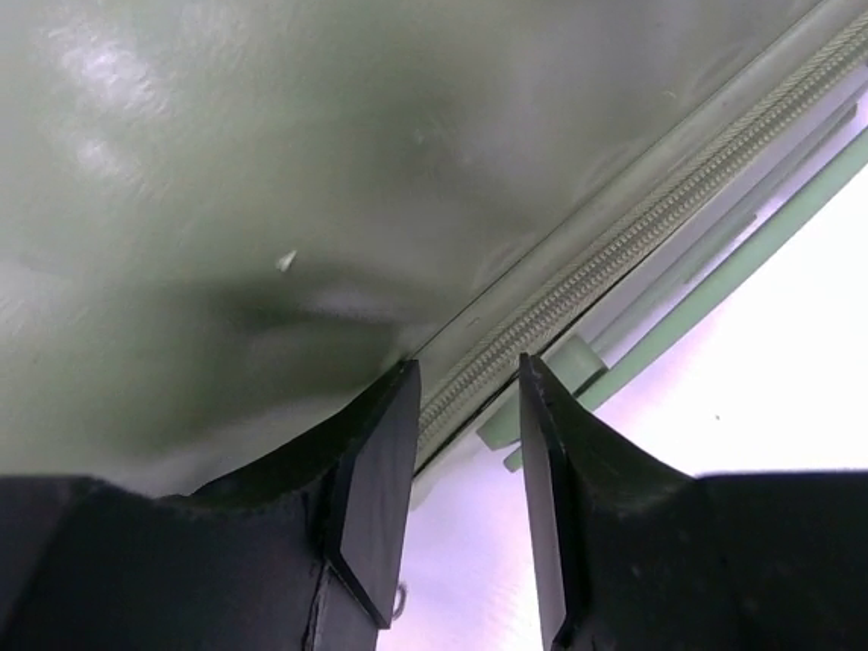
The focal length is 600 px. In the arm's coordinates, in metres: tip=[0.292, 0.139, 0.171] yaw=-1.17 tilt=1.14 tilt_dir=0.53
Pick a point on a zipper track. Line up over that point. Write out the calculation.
Zipper track: at (571, 293)
Spot straight below the gripper: (471, 370)
Offset right in the picture ≈ 0.026 m
Offset up in the picture ≈ 0.020 m
Picture right, in the arm's axes = (cos(yaw), sin(yaw)) = (cos(-1.17), sin(-1.17)) = (0.390, -0.921)
Picture up, in the arm's axes = (-sin(yaw), cos(yaw)) = (0.921, 0.390)
Move = offset right × picture right + offset up × picture up = 0.026 × (0.390, -0.921) + 0.020 × (0.921, 0.390) = (0.029, -0.016) m
New position = tip + move = (0.292, 0.139) + (0.029, -0.016) = (0.321, 0.123) m
Length of the move = √(0.029² + (-0.016)²) = 0.033 m
Lined up already (within 0.02 m)? 0.033 ≥ 0.02, so no
